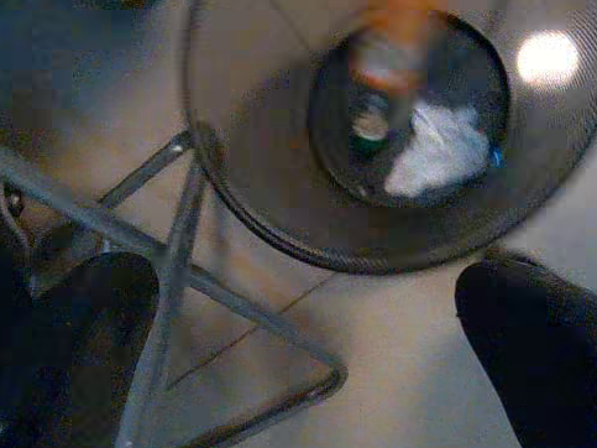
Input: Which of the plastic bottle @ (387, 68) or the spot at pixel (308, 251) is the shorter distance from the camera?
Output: spot at pixel (308, 251)
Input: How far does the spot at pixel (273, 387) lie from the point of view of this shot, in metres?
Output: 0.638
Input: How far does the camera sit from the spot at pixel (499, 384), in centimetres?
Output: 8.8
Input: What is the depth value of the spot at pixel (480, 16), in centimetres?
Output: 46.2
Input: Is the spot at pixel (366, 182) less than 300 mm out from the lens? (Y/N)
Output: N
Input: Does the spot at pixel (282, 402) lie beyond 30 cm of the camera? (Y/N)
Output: Y
